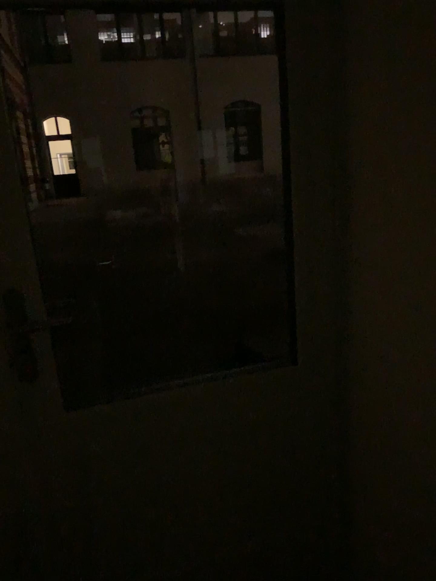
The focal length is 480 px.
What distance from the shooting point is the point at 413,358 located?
3.51 feet

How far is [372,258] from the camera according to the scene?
3.87ft

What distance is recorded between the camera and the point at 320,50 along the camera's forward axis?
1124mm

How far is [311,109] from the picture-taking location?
1.12m

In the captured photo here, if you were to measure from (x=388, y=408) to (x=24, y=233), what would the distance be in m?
0.96

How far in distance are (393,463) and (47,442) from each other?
0.87m

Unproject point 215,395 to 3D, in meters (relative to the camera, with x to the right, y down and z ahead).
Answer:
(0.00, 0.29, 1.28)

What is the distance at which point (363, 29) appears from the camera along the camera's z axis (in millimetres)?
1097

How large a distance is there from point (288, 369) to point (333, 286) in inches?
10.3

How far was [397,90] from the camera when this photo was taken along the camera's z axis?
1006 mm

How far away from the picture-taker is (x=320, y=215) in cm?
119

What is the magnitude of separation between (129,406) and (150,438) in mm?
116

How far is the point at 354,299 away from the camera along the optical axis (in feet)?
4.29

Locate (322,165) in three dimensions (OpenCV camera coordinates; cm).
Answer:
(26, -29, 117)

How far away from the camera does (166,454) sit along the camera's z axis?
50.9 inches

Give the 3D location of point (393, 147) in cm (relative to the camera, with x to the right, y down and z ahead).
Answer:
(38, -30, 104)
